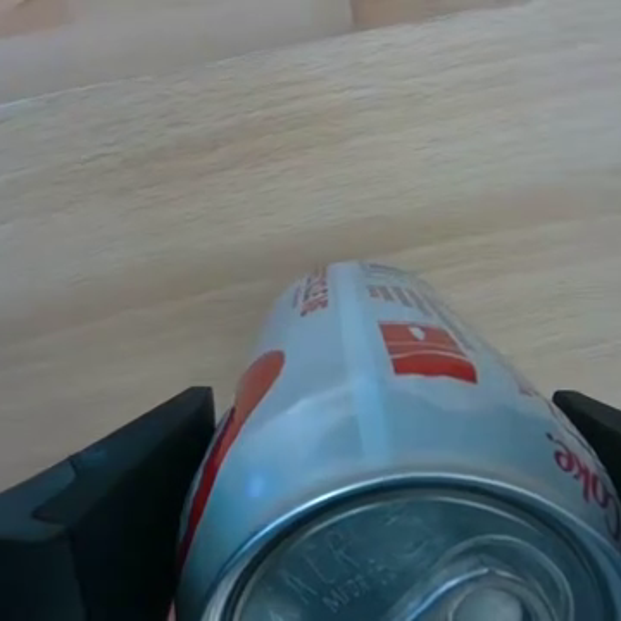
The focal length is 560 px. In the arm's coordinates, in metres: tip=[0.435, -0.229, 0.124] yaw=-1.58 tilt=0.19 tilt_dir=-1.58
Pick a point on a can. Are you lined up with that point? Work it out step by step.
Can: pixel (402, 499)
Going straight down, the gripper lands at: (384, 412)
Offset right in the image ≈ -0.010 m (measured parallel to the ground, though from here the point appears right of the landing spot)
Offset up in the image ≈ 0.014 m (measured parallel to the ground, though from here the point appears below the landing spot)
Image right, in the arm's axes = (cos(yaw), sin(yaw)) = (cos(-1.58), sin(-1.58)) = (-0.009, -1.000)
Image up, in the arm's axes = (-sin(yaw), cos(yaw)) = (1.000, -0.009)
Move = offset right × image right + offset up × image up = -0.010 × (-0.009, -1.000) + 0.014 × (1.000, -0.009) = (0.014, 0.010) m
Goal = tip + move = (0.435, -0.229) + (0.014, 0.010) = (0.449, -0.219) m
Distance to move = √(0.014² + 0.010²) = 0.017 m
Lined up (within 0.02 m)? 0.017 < 0.02, so yes
